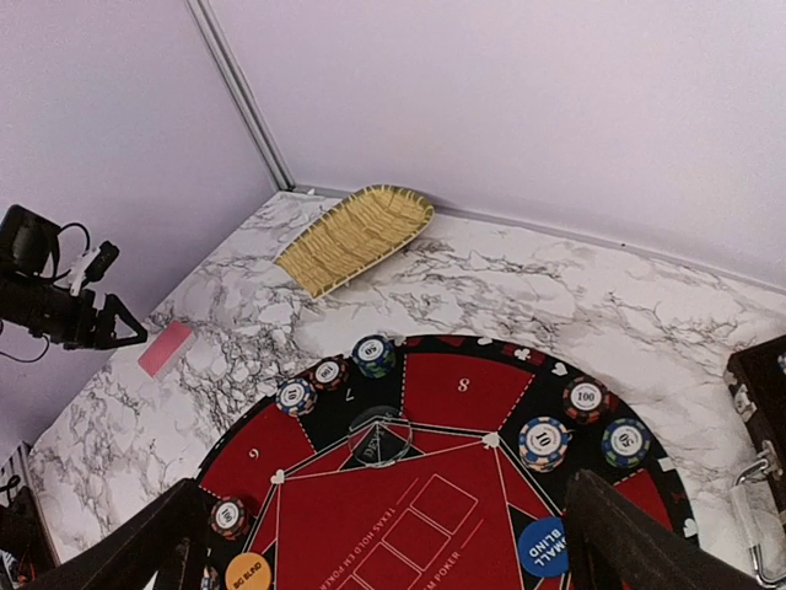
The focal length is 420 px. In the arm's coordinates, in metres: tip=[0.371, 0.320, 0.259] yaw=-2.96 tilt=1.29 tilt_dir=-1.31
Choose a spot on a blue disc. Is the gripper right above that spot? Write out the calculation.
Blue disc: at (540, 548)
Going straight down, the gripper lands: below the picture
Gap right in the picture ≈ 0.049 m
Gap up in the picture ≈ 0.029 m
Picture right, in the arm's axes = (cos(yaw), sin(yaw)) = (cos(-2.96), sin(-2.96)) = (-0.984, -0.181)
Picture up, in the arm's axes = (-sin(yaw), cos(yaw)) = (0.181, -0.984)
Move = gap right × picture right + gap up × picture up = 0.049 × (-0.984, -0.181) + 0.029 × (0.181, -0.984) = (-0.043, -0.037) m
Goal = tip + move = (0.371, 0.320) + (-0.043, -0.037) = (0.328, 0.283) m
Distance to move = √((-0.043)² + (-0.037)²) = 0.057 m
Lined up (within 0.02 m)? 0.057 ≥ 0.02, so no
